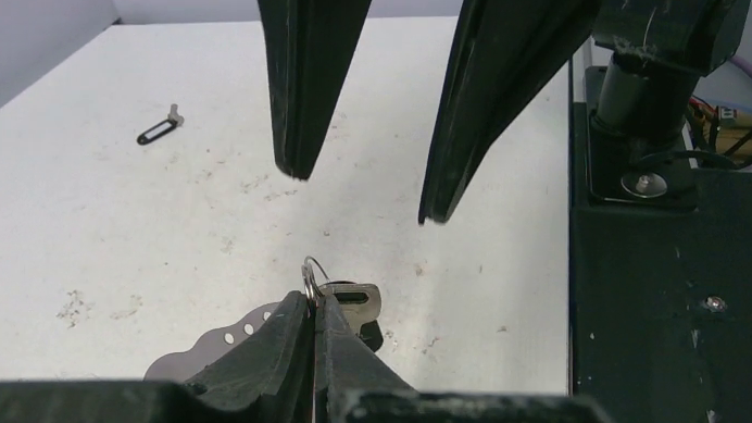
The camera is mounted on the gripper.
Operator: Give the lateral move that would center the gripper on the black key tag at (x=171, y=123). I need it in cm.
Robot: Left 17.8 cm
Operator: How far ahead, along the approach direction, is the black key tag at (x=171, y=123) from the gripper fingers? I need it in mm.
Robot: Approximately 359 mm
